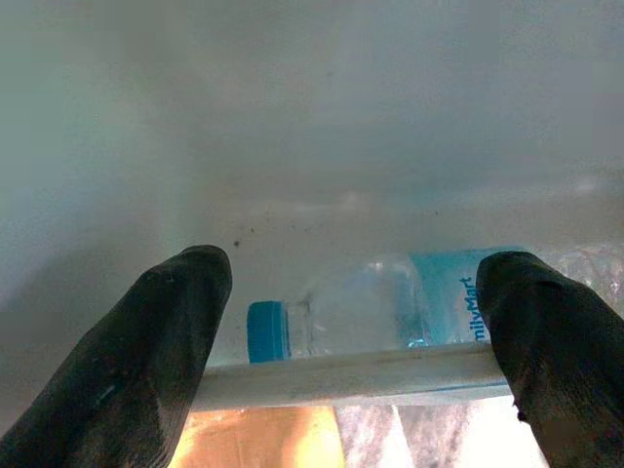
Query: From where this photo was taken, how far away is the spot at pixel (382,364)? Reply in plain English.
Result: Looks like 86 millimeters.
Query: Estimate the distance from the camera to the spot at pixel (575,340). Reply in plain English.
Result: 65 millimeters, roughly.
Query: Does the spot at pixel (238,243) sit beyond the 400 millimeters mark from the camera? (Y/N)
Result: N
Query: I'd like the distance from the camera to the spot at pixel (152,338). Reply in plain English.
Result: Maybe 64 millimeters.
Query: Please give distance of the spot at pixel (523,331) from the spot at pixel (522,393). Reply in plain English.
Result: The distance is about 13 millimeters.
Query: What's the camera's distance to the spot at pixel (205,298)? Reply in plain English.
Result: 81 millimeters from the camera.
